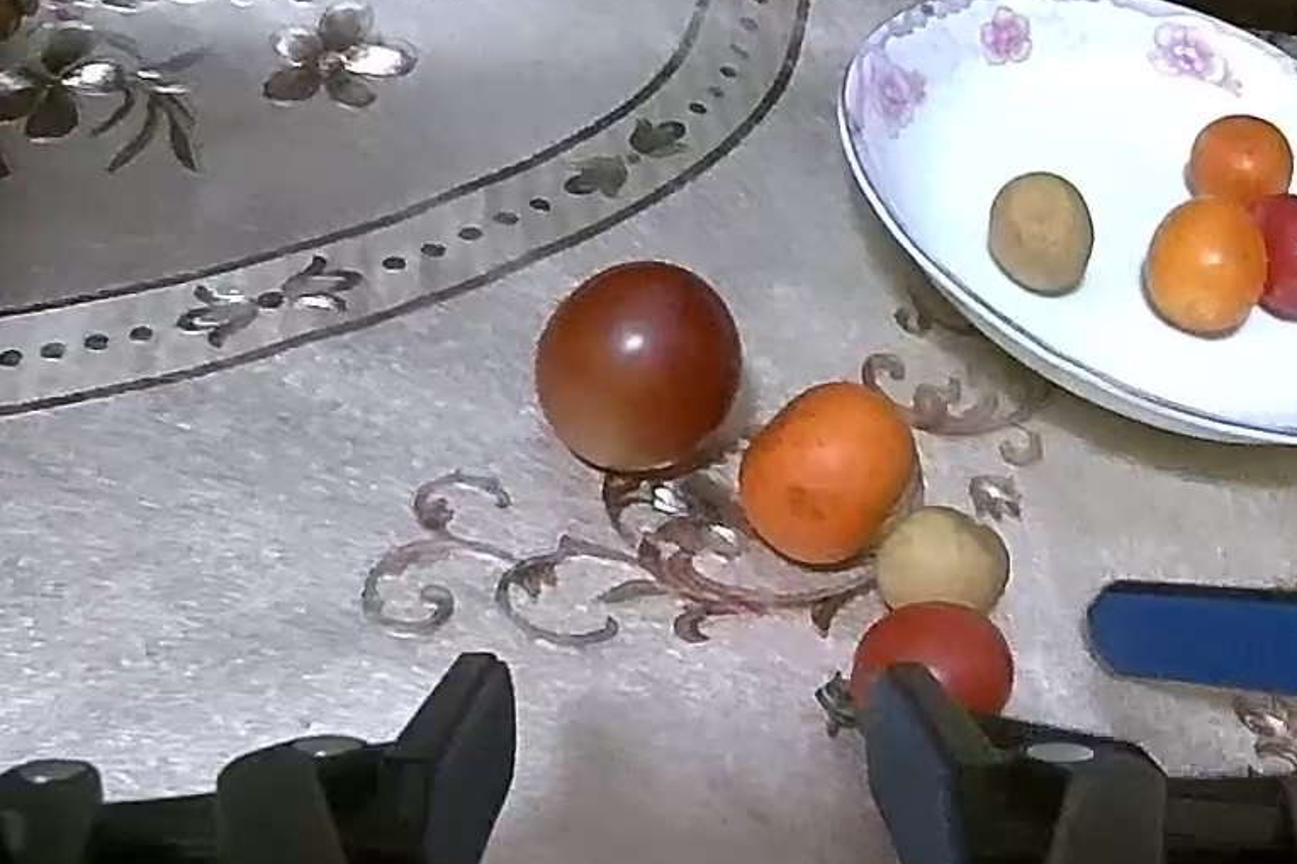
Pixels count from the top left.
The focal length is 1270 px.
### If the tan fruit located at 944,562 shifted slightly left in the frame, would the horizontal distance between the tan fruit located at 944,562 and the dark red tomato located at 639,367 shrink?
Yes.

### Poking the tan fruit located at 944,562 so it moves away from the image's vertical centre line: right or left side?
Left.

